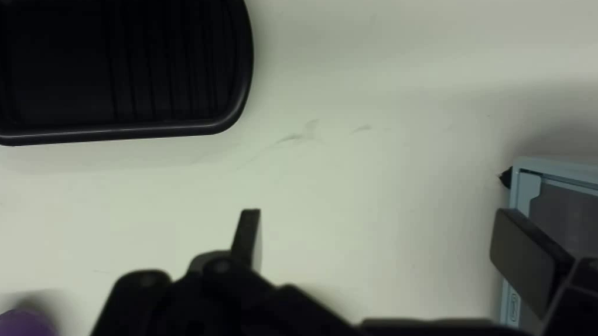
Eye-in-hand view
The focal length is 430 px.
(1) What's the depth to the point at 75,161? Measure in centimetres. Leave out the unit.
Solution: 40.0
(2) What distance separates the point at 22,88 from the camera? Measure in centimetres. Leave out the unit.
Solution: 38.6
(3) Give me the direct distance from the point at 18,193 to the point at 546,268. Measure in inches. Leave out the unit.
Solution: 17.0
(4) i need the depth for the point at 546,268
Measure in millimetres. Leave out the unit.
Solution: 127
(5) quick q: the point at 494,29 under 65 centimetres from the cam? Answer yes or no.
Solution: Yes
